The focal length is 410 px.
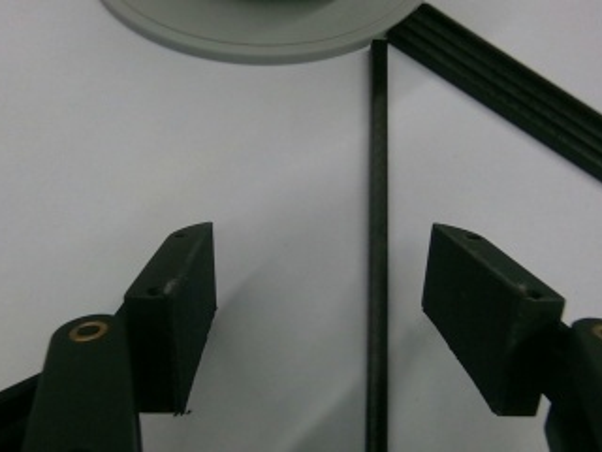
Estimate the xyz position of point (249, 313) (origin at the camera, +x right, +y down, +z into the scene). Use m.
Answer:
(-0.014, 0.024, 0.111)

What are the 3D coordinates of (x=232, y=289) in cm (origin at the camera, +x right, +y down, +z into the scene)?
(-1.9, 1.8, 11.4)

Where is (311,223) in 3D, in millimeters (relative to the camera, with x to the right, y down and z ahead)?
(3, -1, 125)

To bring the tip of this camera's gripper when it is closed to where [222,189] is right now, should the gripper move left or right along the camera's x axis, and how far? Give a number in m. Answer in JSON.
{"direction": "left", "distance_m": 0.030}

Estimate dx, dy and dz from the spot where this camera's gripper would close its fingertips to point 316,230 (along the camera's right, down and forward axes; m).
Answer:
(-0.001, -0.006, 0.010)

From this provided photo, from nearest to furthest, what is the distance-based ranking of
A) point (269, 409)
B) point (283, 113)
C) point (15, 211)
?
point (269, 409) → point (15, 211) → point (283, 113)

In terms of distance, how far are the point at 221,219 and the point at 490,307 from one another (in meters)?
0.08

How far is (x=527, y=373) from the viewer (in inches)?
2.65

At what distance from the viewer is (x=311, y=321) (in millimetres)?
111

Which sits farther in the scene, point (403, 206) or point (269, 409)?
point (403, 206)

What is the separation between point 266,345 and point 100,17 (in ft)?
0.48

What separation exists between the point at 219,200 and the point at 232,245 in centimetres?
1.6

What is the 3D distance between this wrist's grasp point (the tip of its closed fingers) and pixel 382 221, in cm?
2.4

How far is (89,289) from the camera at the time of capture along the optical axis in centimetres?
11.1

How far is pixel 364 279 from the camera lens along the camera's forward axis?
117 millimetres

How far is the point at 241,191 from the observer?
5.05 inches

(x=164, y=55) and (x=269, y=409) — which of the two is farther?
(x=164, y=55)

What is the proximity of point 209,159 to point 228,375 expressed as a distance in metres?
0.07

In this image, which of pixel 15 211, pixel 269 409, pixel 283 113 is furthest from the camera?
pixel 283 113

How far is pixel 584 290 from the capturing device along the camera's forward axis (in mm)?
120

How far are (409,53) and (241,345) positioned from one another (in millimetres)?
126

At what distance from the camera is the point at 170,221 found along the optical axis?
0.401 feet

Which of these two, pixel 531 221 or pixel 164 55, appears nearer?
pixel 531 221

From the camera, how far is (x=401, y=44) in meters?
0.16

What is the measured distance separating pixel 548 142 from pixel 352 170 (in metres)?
0.07

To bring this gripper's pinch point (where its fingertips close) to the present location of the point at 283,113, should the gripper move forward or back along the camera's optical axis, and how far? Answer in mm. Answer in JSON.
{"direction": "forward", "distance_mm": 30}

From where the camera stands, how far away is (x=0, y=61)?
149 millimetres
